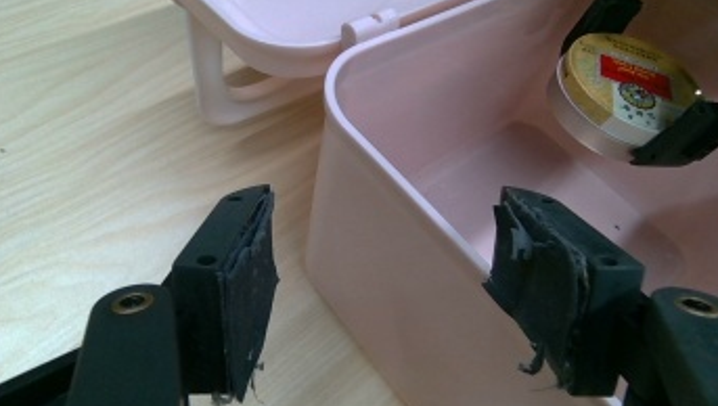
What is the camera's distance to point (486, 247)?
0.266 metres

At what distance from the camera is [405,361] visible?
189 millimetres

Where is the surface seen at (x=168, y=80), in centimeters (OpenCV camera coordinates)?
(-12.4, -8.0, 29.2)

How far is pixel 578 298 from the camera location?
7.5cm

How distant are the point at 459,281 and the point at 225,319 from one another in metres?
0.065

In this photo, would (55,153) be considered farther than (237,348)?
Yes

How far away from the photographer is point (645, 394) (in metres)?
0.071

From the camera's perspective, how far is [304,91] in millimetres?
304

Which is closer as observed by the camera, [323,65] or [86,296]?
[323,65]

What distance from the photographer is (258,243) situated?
8.7 cm

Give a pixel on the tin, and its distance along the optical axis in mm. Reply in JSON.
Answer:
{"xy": [624, 88], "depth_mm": 217}

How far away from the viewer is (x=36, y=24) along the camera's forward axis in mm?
296

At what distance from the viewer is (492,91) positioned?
26.2 centimetres

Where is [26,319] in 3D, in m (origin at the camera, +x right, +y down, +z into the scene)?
(-0.151, 0.053, 0.201)

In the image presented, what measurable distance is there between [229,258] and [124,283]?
17.4cm

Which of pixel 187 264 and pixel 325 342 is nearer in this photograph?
pixel 187 264

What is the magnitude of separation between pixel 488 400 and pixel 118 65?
289mm

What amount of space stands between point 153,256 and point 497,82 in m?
0.207
